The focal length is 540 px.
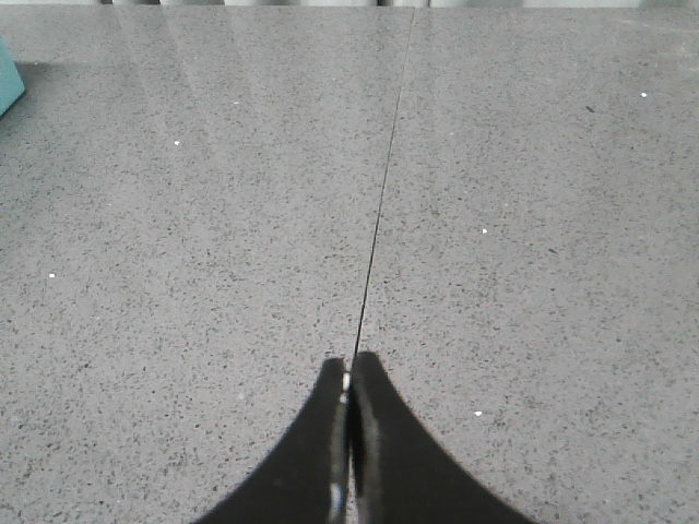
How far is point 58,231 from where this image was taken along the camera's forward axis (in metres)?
0.421

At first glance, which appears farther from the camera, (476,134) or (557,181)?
(476,134)

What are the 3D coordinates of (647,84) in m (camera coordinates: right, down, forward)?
(0.274, -0.150, 0.495)

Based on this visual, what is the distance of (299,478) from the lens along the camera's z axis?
7.0cm

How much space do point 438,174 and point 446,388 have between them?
0.618ft

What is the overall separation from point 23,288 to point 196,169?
0.158m

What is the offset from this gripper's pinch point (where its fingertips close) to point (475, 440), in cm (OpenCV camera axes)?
(6.7, 7.1, 17.5)

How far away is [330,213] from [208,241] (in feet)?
0.310

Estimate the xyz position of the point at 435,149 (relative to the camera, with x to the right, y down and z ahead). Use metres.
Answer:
(0.076, -0.085, 0.457)

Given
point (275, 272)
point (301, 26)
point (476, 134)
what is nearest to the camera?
point (275, 272)

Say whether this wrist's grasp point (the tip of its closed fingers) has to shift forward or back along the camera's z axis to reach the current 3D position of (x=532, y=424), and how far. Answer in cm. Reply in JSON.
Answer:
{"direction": "forward", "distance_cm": 17.9}

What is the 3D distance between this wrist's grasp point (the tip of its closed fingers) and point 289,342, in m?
0.229

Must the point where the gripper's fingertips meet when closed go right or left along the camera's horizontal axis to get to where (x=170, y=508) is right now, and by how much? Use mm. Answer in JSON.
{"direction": "left", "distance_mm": 93}

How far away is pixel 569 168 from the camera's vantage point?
1.408 ft

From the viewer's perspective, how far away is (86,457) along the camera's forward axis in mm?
301

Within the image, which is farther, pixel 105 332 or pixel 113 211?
pixel 113 211

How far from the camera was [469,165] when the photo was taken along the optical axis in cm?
44.0

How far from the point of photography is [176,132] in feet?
1.634

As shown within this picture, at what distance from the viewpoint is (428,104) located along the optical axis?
19.72 inches

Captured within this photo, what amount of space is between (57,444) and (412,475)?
0.303 meters

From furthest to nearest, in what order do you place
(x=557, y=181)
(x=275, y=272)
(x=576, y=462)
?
(x=557, y=181) > (x=275, y=272) > (x=576, y=462)

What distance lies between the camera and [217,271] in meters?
0.384

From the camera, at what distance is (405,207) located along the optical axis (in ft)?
1.356

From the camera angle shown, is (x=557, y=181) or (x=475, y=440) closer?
(x=475, y=440)

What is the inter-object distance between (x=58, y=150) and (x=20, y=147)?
0.129 ft

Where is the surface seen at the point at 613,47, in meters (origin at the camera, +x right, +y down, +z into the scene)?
(0.266, -0.201, 0.540)

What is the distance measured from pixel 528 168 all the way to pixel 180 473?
13.01 inches
